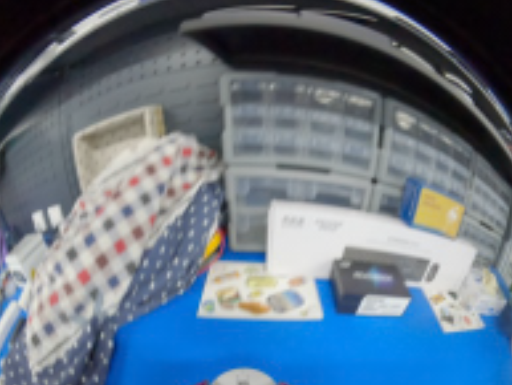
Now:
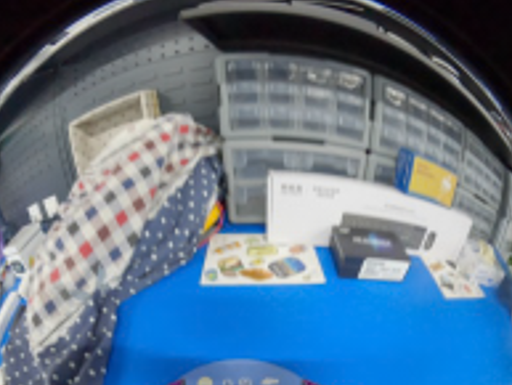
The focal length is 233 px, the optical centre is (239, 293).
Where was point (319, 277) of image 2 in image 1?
[317, 313]
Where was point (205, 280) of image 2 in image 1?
[202, 311]
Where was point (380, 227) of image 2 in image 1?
[382, 259]
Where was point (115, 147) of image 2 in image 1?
[117, 167]
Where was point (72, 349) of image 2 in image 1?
[70, 373]
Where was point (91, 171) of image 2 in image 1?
[93, 189]
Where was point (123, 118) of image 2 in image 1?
[128, 132]
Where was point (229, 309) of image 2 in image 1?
[224, 343]
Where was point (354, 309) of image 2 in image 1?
[349, 347]
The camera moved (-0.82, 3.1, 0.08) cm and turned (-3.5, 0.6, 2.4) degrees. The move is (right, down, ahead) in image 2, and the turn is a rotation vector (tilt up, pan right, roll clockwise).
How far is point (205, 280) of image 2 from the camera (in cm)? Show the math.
In image 1: (202, 311)
Lens distortion: small
Corrected for the turn = (202, 311) rotated by (3.5, -0.6, -2.4) degrees = (200, 298)
Disparity in y = 298 - 280 = 18 px
Pixels from centre = 298 - 293 = 5 px
Depth = (focal length * move down - pixels from centre * move ahead) / disparity = (233 * 3.1 - 5 * 0.08) / 18 = (722.3 - 0.4) / 18 = 721.9 / 18 = 40.1 cm
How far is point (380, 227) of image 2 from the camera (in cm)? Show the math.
In image 1: (382, 259)
Lens distortion: too large to triangulate
Estimated depth ~ 38.5 cm
